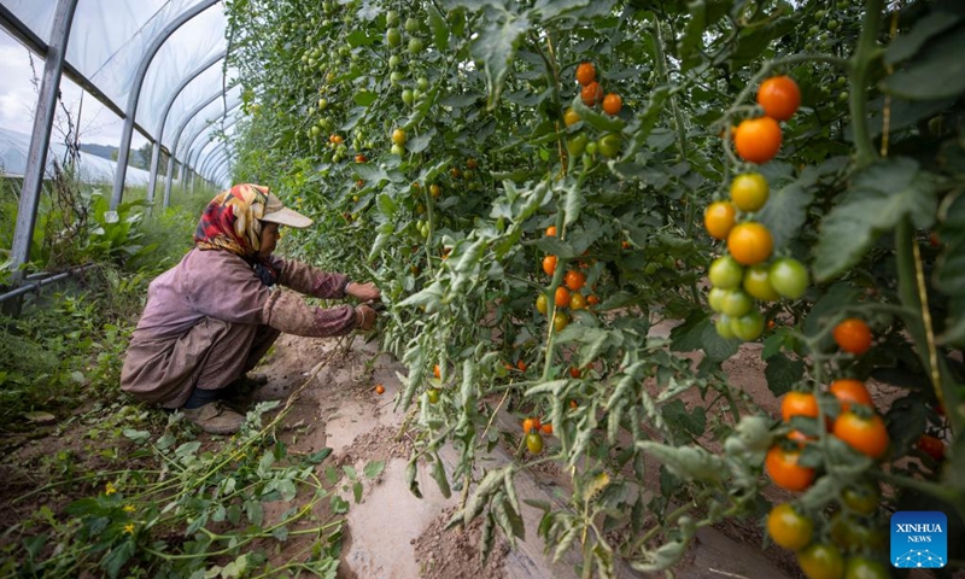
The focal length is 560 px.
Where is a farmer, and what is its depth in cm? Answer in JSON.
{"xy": [232, 310], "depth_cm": 190.0}
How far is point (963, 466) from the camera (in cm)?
58.5
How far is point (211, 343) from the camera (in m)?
1.96
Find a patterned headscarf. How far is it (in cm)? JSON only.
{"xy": [237, 226], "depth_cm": 196.8}
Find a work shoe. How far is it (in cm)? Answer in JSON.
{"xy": [215, 417], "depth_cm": 195.7}
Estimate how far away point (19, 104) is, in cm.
283.6
